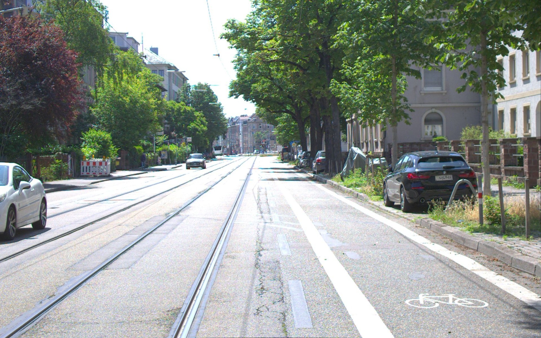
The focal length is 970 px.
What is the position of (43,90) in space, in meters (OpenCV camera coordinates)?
(-10.88, -3.59, 46.61)

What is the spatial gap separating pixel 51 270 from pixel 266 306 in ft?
13.0

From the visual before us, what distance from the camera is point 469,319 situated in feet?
27.6

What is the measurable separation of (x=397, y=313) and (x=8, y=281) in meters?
4.66

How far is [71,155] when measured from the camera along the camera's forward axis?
58539 mm

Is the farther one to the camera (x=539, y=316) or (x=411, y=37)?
(x=411, y=37)

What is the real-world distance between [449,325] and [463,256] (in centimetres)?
497

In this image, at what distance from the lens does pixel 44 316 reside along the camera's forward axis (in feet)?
28.1

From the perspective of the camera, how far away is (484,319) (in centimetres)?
831

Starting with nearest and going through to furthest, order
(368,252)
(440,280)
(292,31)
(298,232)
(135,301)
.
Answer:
(135,301), (440,280), (368,252), (298,232), (292,31)

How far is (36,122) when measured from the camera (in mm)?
48304

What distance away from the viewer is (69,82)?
47.7 metres

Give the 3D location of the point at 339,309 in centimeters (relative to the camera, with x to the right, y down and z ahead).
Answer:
(65, 130, 882)

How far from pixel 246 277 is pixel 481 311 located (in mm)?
3166

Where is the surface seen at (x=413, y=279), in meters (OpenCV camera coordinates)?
(1.63, 1.28, 10.92)

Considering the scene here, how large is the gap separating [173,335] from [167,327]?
33 cm

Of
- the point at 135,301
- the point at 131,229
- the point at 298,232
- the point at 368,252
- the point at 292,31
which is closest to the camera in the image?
the point at 135,301

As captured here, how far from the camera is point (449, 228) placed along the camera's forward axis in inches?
672

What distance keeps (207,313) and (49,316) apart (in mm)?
1399

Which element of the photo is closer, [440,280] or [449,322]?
[449,322]

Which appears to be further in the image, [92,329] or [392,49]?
[392,49]

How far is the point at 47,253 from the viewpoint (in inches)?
541

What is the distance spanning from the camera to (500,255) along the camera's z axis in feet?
42.9
